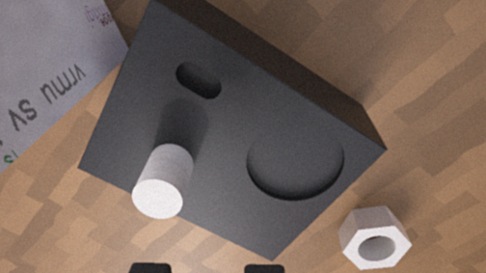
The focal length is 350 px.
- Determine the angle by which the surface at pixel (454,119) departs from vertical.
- 90 degrees.
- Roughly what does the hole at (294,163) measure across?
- 38 mm.
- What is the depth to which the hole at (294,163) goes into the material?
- 3 mm.
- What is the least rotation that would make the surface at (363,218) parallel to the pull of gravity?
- 0 degrees.
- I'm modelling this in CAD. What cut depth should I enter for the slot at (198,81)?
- 5 mm.
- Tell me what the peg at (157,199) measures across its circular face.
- 17 mm.
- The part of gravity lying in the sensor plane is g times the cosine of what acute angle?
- 61 degrees.
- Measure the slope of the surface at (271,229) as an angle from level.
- 0 degrees.
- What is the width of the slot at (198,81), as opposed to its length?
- 9 mm.
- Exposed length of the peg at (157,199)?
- 23 mm.
